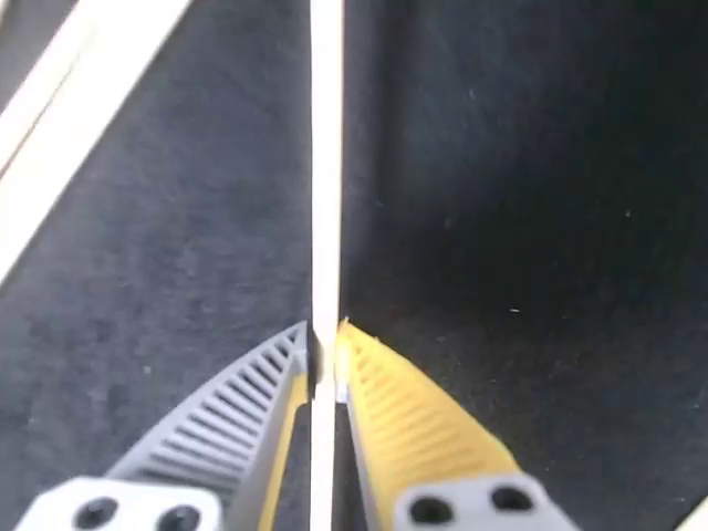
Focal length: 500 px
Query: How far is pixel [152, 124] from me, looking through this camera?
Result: 12.1 cm.
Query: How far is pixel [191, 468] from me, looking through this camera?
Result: 8.3 cm.
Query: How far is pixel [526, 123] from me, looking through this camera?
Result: 12.5 cm.
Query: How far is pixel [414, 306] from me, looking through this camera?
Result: 13.9 cm.
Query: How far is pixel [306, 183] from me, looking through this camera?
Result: 12.7 cm.
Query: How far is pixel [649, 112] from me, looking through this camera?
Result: 12.7 cm.
